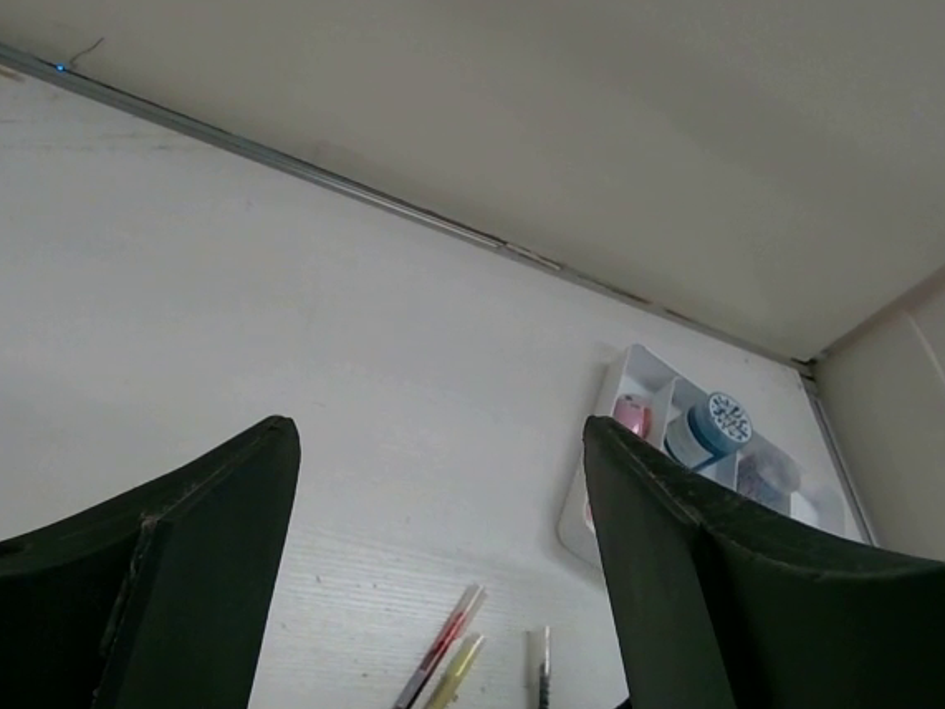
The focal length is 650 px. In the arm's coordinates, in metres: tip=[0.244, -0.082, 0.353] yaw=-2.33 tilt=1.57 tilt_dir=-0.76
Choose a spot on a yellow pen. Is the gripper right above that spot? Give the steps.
Yellow pen: at (462, 661)
Where the gripper would land: (206, 707)
Error right in the image ~ 0.174 m
Error up in the image ~ 0.044 m
Image right, in the arm's axes = (cos(yaw), sin(yaw)) = (cos(-2.33), sin(-2.33)) = (-0.688, -0.725)
Image up, in the arm's axes = (-sin(yaw), cos(yaw)) = (0.725, -0.688)
Move = error right * image right + error up * image up = 0.174 * (-0.688, -0.725) + 0.044 * (0.725, -0.688) = (-0.088, -0.156) m
Target = tip + move = (0.244, -0.082) + (-0.088, -0.156) = (0.156, -0.238) m
Distance to move = sqrt((-0.088)**2 + (-0.156)**2) = 0.179 m
Lined up (within 0.02 m)? 0.179 >= 0.02, so no
